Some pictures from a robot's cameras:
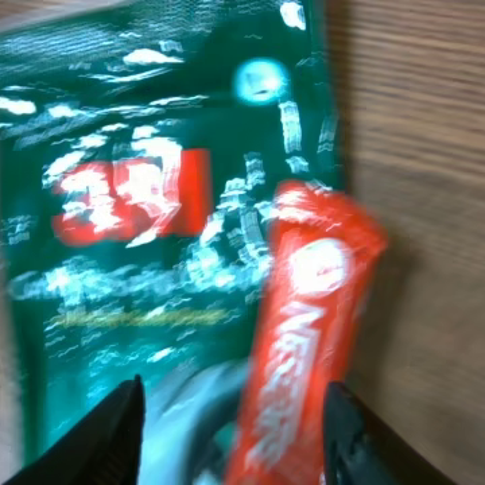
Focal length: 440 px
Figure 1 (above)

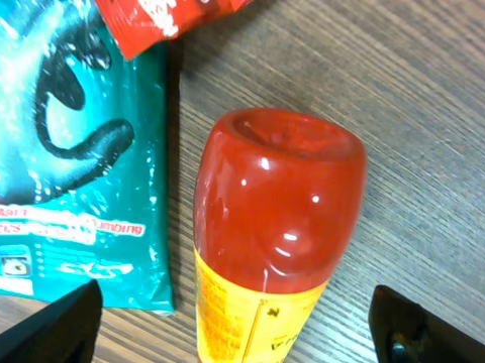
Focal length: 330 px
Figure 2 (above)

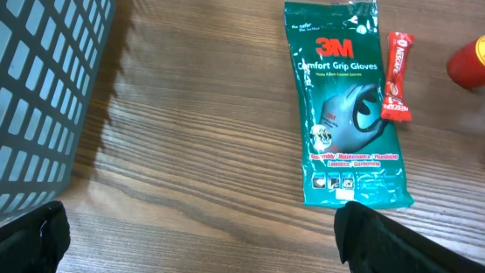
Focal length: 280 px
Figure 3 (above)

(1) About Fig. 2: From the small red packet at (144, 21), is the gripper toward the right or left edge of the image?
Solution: Right
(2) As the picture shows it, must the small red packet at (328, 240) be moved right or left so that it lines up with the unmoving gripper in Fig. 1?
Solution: Left
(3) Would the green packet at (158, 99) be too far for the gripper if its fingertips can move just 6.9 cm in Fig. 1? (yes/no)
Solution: Yes
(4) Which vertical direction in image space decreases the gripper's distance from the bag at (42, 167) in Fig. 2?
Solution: Up
